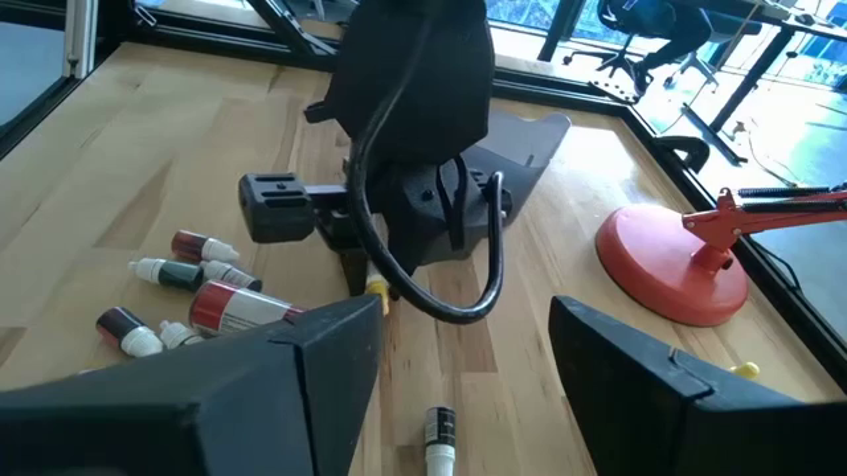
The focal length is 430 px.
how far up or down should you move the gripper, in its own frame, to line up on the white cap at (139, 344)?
9.5 centimeters down
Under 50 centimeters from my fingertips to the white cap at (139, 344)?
yes
